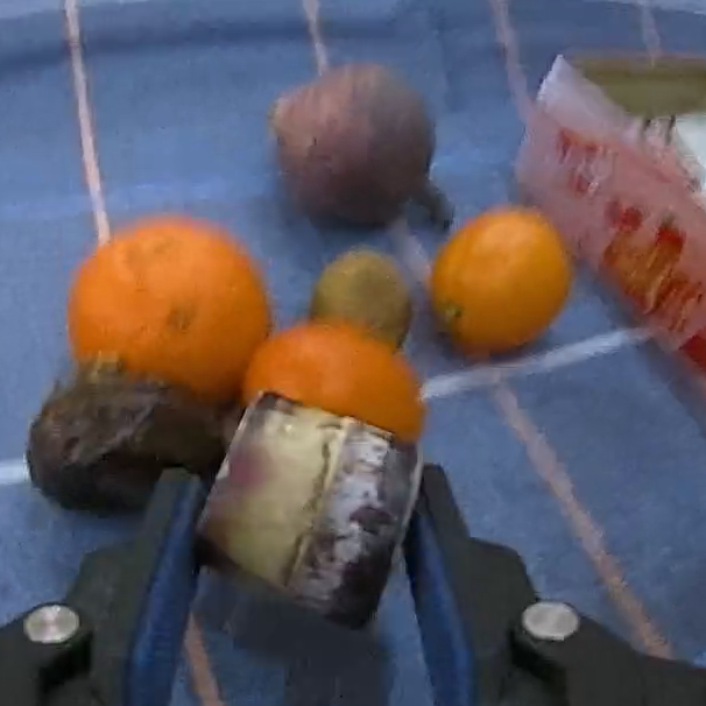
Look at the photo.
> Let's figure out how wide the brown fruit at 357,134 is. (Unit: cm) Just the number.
4.7
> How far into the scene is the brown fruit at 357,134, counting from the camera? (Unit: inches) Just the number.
7.6
